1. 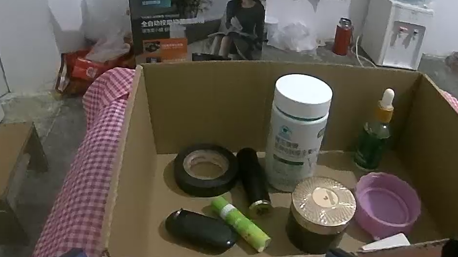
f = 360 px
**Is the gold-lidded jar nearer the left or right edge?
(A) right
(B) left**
(A)

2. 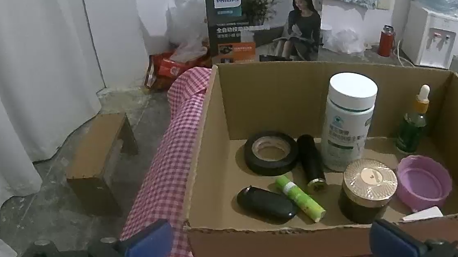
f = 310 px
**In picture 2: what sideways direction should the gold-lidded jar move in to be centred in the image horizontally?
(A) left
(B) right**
(A)

